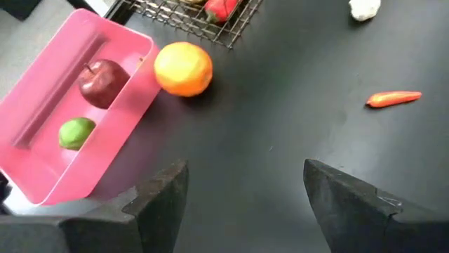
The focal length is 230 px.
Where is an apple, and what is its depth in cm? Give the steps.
Location: (103, 77)
Edge pixels: (87, 100), (114, 62)
Apparent span = sqrt((114 - 87)^2 + (100 - 62)^2) = 47 px
Physical span: about 6.3 cm
Distance = focal length * physical span / apparent span = 230 * 6.3 / 47 = 30.8 cm
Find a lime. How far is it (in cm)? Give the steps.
Location: (77, 128)
Edge pixels: (64, 147), (84, 117)
Apparent span = sqrt((84 - 64)^2 + (147 - 117)^2) = 36 px
Physical span: about 5.0 cm
Distance = focal length * physical span / apparent span = 230 * 5.0 / 36 = 31.9 cm
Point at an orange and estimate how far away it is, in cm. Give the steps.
Location: (183, 62)
Edge pixels: (154, 69), (212, 69)
Apparent span = 212 - 154 = 58 px
Physical span: about 7.4 cm
Distance = focal length * physical span / apparent span = 230 * 7.4 / 58 = 29.3 cm
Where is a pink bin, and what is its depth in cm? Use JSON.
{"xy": [55, 173], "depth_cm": 35.5}
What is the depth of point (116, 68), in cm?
30.7
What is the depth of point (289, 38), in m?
0.33
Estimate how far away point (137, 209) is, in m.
0.06
